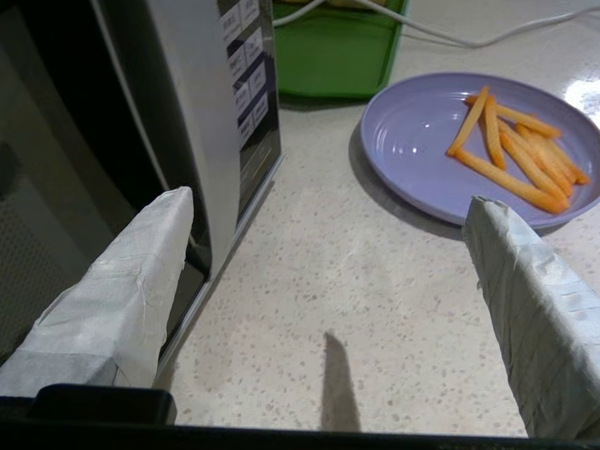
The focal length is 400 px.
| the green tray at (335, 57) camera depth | 0.462m |
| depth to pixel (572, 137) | 0.346m |
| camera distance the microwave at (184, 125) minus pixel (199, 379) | -0.097m |
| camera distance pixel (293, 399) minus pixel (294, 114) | -0.182m |
